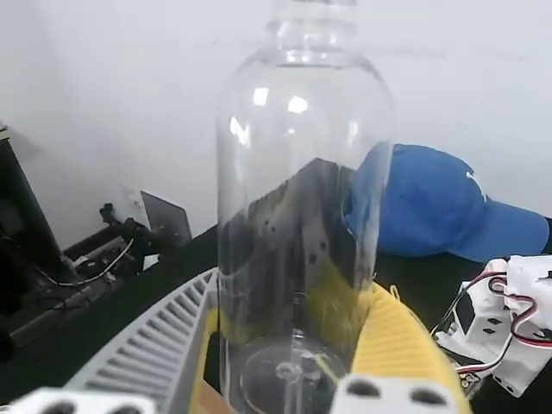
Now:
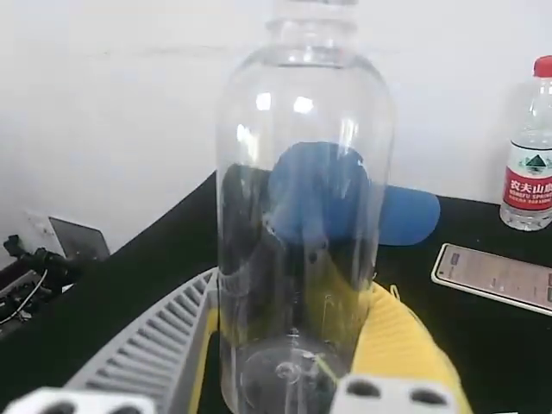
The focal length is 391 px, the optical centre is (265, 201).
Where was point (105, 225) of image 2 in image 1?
[188, 205]
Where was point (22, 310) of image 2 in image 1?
[108, 271]
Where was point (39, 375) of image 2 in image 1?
hidden
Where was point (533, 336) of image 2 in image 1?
out of view
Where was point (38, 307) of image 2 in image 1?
[121, 271]
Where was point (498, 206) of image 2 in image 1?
out of view
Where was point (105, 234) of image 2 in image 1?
[187, 213]
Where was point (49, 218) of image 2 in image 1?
[141, 192]
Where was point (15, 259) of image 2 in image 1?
[108, 225]
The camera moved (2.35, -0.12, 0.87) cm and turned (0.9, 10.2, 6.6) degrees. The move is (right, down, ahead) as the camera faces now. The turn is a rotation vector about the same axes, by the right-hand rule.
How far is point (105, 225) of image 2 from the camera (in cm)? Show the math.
In image 1: (188, 205)
Lens distortion: small
With the camera's turn undone = (188, 205) rotated by (-0.9, -10.2, -6.6) degrees = (114, 225)
Shift in x = 114 - 105 = 9 px, too small to triangulate
Estimated depth ≈ 113.0 cm
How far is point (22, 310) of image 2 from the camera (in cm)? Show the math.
In image 1: (108, 271)
Lens distortion: small
With the camera's turn undone = (108, 271) rotated by (-0.9, -10.2, -6.6) degrees = (30, 308)
Shift in x = 30 - 22 = 8 px, too small to triangulate
Estimated depth ≈ 133.1 cm
